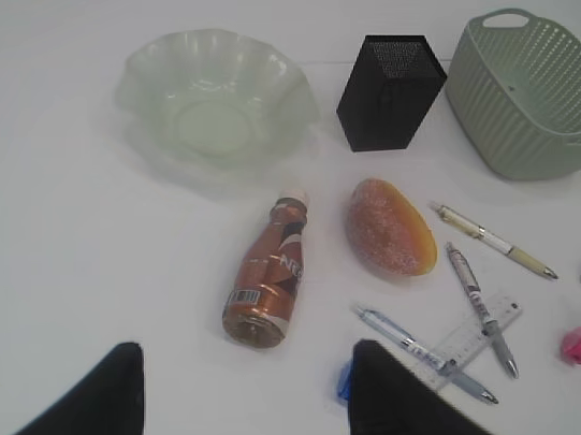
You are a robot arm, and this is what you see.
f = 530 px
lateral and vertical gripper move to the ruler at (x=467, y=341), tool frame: right by 209mm / down by 192mm
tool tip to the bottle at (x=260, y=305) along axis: 283mm
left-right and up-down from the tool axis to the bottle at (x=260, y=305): right by 14mm / down by 132mm
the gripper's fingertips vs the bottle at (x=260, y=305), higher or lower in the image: lower
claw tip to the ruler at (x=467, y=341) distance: 434mm
